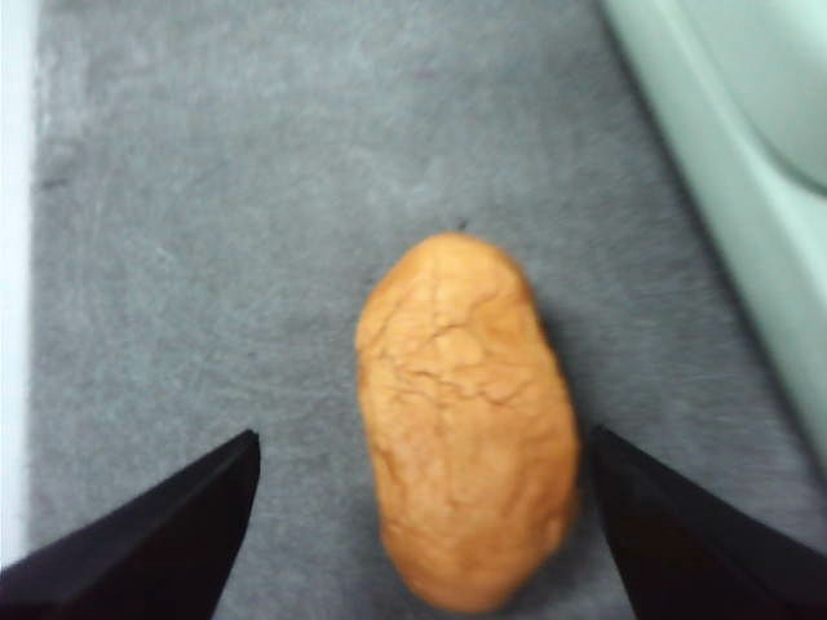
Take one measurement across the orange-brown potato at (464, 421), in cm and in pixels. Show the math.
True size: about 4.7 cm
Endpoints: (368, 438), (572, 404)
Size in pixels = sqrt((572 - 368)^2 + (438 - 404)^2) = 207 px
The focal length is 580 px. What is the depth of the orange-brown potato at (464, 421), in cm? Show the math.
Depth = focal length * true size / size in pixels = 580 * 4.7 / 207 = 13.2 cm
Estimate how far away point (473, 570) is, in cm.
11.8
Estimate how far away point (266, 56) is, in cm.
22.9
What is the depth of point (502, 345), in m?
0.132
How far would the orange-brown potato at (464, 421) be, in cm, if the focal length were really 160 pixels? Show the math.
Depth = focal length * true size / size in pixels = 160 * 4.7 / 207 = 3.6 cm
